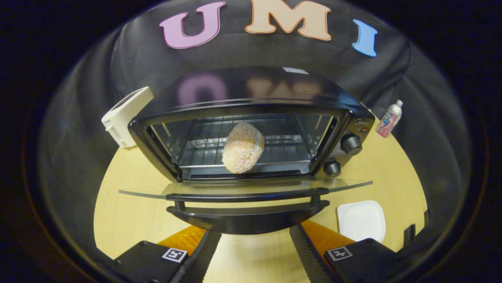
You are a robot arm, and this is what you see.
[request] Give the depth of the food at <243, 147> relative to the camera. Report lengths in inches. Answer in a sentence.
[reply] From the lens, the food at <243, 147> is about 7.8 inches away.
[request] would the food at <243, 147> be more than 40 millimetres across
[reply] yes
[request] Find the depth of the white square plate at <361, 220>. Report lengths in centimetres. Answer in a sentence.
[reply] The distance between the lens and the white square plate at <361, 220> is 22.7 centimetres.
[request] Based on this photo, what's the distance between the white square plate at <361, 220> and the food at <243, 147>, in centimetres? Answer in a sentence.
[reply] The vector from the white square plate at <361, 220> to the food at <243, 147> has a length of 28.9 centimetres.
